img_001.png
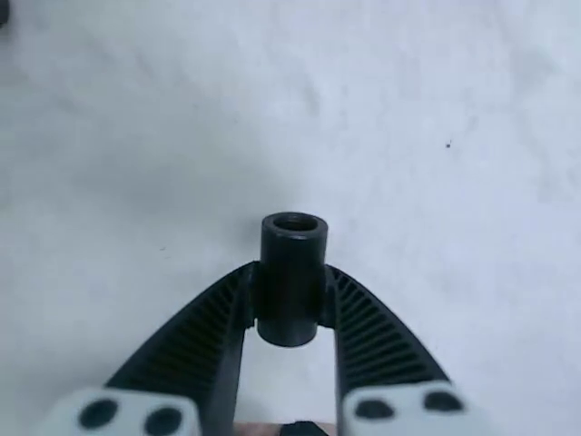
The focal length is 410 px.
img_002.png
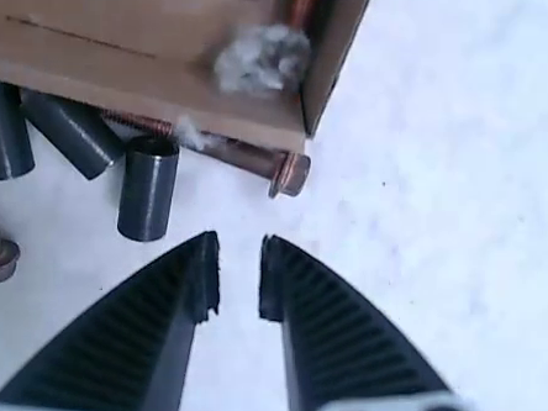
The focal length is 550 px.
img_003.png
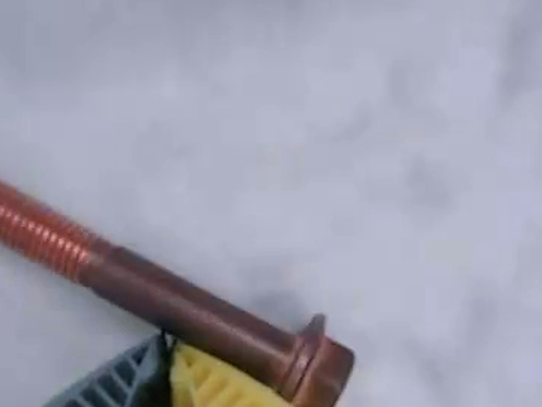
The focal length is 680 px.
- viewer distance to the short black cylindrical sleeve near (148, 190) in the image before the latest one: 180 mm
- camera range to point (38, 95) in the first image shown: 125 mm
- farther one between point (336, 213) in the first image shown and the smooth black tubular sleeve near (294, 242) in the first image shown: Point (336, 213) in the first image shown
